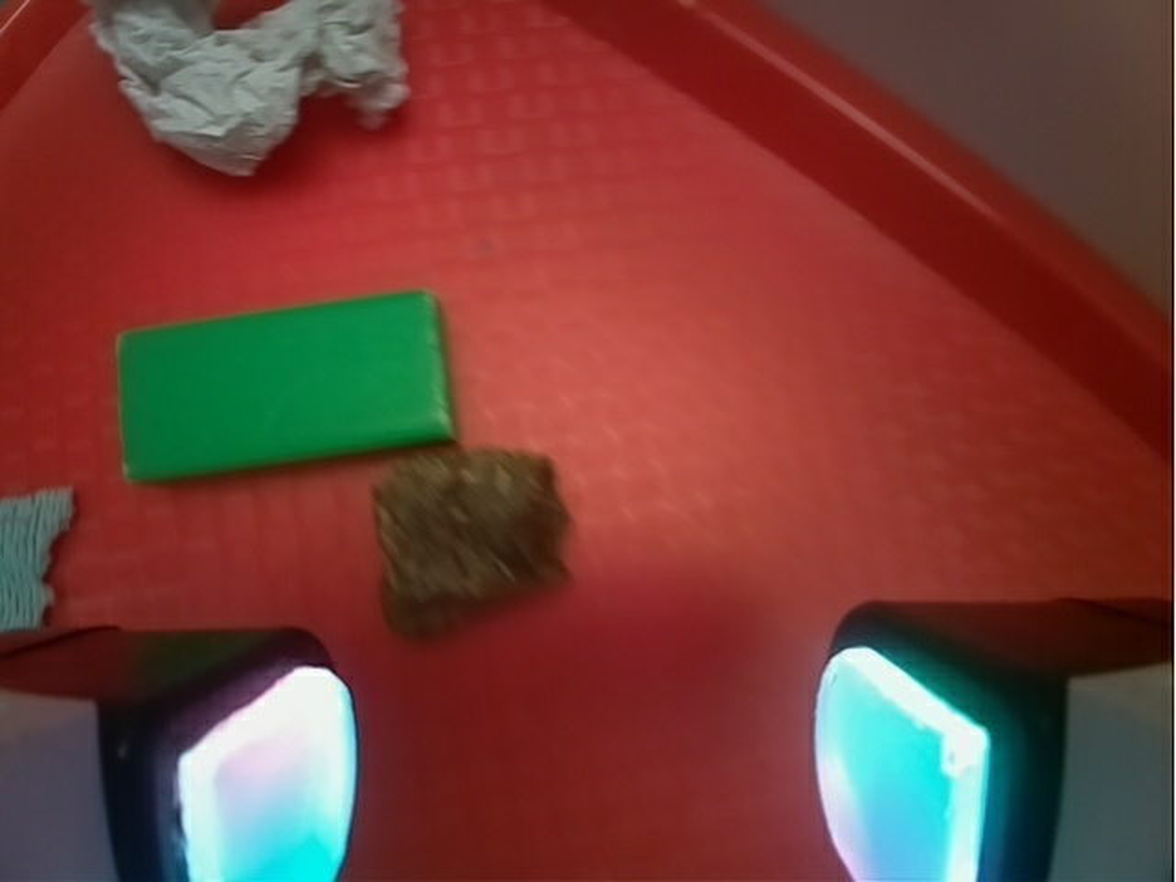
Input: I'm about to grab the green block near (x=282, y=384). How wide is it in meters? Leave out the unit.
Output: 0.030
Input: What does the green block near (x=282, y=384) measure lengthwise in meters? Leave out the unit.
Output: 0.063
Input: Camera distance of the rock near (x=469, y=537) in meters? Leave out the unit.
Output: 0.100
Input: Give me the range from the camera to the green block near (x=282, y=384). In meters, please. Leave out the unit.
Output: 0.114
